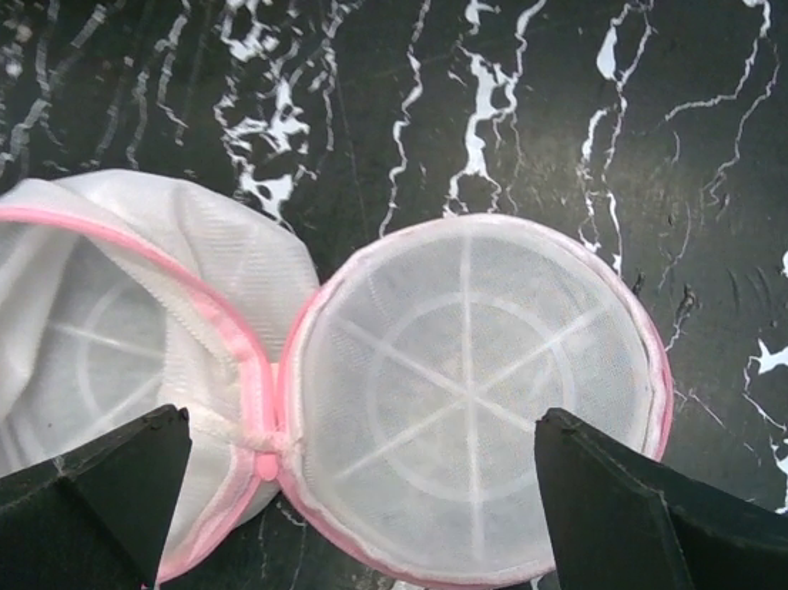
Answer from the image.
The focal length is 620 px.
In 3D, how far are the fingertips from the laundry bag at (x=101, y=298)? approximately 19.8cm
